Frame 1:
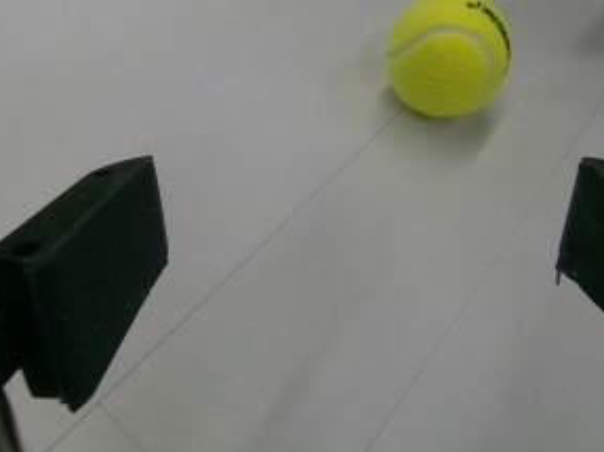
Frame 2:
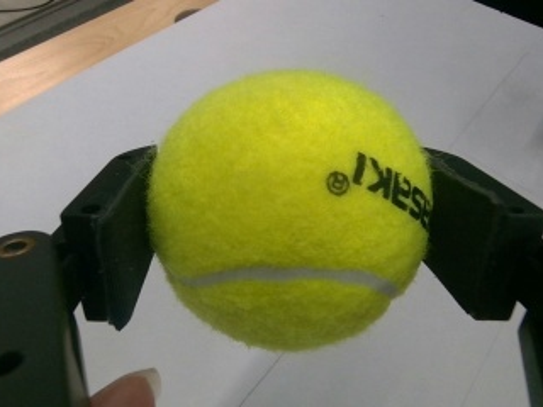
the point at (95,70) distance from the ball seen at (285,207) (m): 0.341
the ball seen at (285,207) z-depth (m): 0.075
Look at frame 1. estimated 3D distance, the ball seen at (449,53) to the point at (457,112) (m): 0.037
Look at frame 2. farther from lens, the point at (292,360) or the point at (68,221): point at (292,360)
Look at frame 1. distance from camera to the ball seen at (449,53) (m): 0.217
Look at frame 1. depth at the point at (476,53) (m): 0.216
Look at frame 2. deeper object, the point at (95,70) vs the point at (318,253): point at (95,70)
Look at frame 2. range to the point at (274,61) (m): 0.364
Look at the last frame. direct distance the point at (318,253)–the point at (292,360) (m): 0.157
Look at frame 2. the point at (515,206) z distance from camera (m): 0.079
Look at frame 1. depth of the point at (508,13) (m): 0.324
